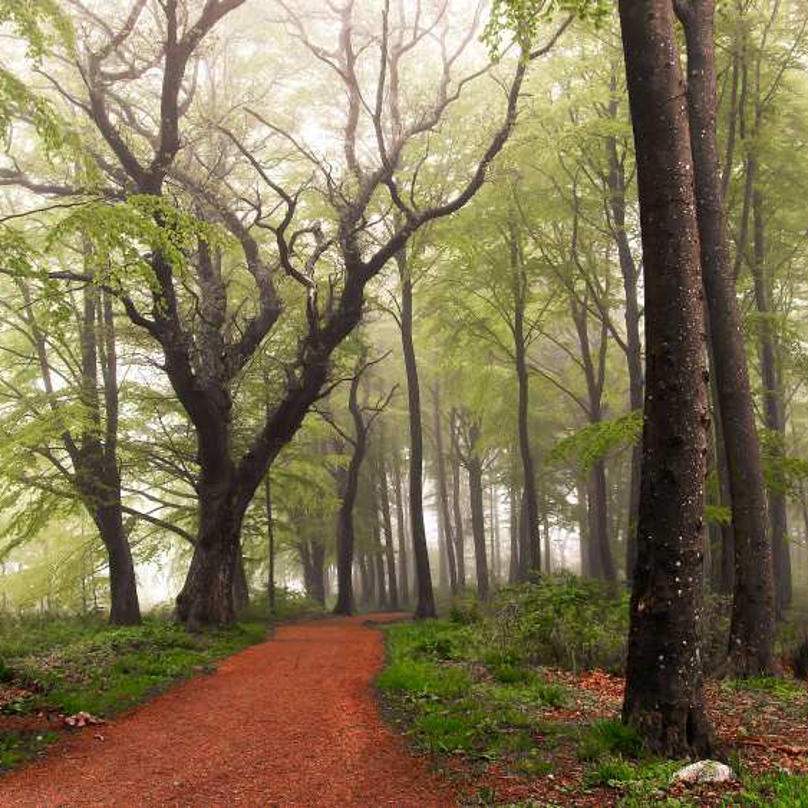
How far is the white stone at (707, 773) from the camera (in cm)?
441.0
